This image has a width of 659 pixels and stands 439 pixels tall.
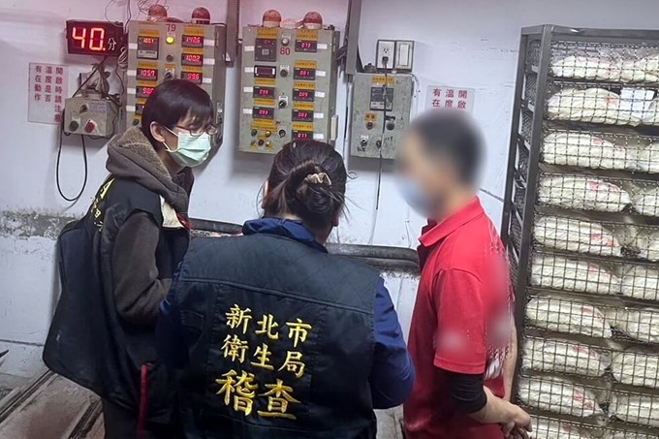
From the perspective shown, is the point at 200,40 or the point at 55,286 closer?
the point at 200,40

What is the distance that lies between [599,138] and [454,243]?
1.18m

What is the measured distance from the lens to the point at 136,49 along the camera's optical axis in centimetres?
279

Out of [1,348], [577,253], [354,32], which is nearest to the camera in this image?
[577,253]

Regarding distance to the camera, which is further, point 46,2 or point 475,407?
point 46,2

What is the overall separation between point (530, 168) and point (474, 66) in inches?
27.8

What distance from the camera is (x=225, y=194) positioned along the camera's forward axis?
3.11 meters

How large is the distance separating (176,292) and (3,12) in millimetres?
2470

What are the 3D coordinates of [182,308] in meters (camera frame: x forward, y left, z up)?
(1.26, 0.28, -0.17)

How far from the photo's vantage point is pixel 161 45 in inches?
109

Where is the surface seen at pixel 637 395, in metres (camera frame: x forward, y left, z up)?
(2.40, -1.08, -0.62)

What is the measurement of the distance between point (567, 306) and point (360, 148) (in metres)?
1.03

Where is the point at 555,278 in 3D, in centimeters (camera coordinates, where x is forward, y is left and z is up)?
(238, -79, -21)

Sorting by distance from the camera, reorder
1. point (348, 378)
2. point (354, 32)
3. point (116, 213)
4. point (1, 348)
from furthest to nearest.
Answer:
point (1, 348), point (354, 32), point (116, 213), point (348, 378)

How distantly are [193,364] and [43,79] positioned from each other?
232 cm

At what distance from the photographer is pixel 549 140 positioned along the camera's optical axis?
233 centimetres

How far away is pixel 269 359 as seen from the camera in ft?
3.98

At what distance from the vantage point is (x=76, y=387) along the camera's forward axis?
2.94 m

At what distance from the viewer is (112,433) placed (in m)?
1.71

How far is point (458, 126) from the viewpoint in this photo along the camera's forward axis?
145cm

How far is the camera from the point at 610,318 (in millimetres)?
2419

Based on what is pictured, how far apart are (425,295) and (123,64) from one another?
2036 millimetres

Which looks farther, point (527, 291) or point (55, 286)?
point (55, 286)
